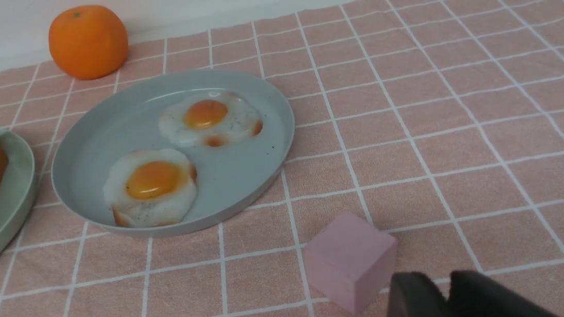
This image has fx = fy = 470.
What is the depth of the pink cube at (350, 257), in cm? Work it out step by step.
True size ≈ 4.6 cm
Opposite edges: (327, 297), (370, 224)
Size in the image = √((370 - 327)² + (297 - 224)²) = 85 px
Distance from the camera = focal length × true size / size in the image = 470 × 4.6 / 85 = 25.4 cm
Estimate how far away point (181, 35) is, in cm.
51.6
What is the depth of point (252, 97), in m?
0.40
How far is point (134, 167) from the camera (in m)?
0.35
